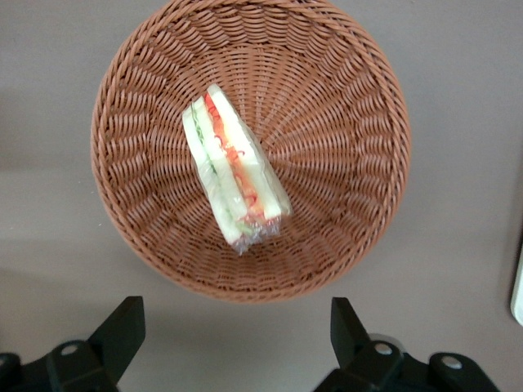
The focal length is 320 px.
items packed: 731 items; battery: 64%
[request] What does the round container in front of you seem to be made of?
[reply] Woven brown wicker or a similar material
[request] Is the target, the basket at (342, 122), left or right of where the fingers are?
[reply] right
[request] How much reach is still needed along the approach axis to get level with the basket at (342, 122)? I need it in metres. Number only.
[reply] 0.176
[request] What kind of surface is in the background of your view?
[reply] A plain grey surface
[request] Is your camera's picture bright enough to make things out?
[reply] Yes, the lighting is soft and even enough to see things clearly.
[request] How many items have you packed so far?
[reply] I have packed 731 items so far.
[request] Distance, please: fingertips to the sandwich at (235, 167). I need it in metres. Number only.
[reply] 0.115
